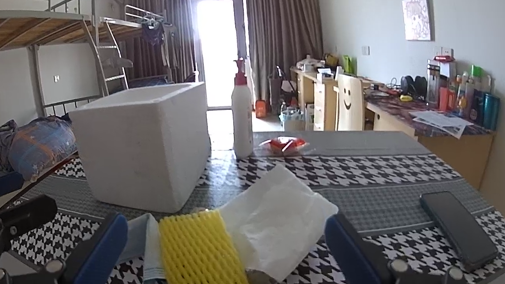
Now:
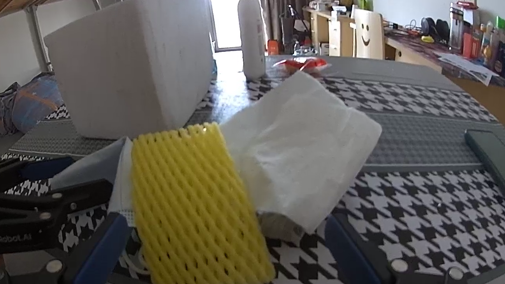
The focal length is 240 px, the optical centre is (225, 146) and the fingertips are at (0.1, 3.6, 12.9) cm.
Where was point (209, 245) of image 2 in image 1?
out of view
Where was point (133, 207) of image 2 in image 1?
[163, 266]
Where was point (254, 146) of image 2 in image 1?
[244, 225]
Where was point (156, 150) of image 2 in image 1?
[178, 228]
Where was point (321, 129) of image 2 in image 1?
[291, 212]
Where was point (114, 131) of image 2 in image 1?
[129, 201]
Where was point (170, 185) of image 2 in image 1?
[189, 252]
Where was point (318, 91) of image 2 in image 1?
[291, 181]
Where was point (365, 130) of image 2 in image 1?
[323, 212]
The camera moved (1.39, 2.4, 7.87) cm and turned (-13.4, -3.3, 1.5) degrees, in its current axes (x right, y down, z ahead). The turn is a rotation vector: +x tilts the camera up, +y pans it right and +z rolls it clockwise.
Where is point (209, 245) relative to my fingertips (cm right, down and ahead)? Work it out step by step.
Match in image 1: out of view, so can't triangulate
Estimated depth ~ 12.1 cm
Right of the camera ~ -0.9 cm
Down from the camera ~ 5.3 cm
Offset = (right, down, depth) - fingertips = (-0.9, 5.3, 12.1) - (0.1, 3.6, 12.9) = (-1.0, 1.7, -0.8) cm
Between the fingers? maybe
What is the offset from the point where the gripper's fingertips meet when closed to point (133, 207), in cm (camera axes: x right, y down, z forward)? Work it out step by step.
Match in image 1: (163, 266)
Lens distortion: noticeable, but triangulation still works here
Corrected for the turn = (163, 266) rotated by (13.4, 3.3, -1.5) degrees = (184, 202)
Disparity in x = 184 - 133 = 51 px
Pixels from centre = 184 - 225 = -41 px
Depth = (focal length * move right - pixels from centre * move ahead) / disparity = (240 * 1.39 - (-41) * 7.87) / 51 = (333.6 - (-322.67)) / 51 = 656.27 / 51 = 12.9 cm
Right of the camera ~ -5.4 cm
Down from the camera ~ 3.5 cm
Offset = (right, down, depth) - fingertips = (-5.4, 3.5, 12.9) - (0.1, 3.6, 12.9) = (-5.5, -0.1, 0.0) cm
Between the fingers? no
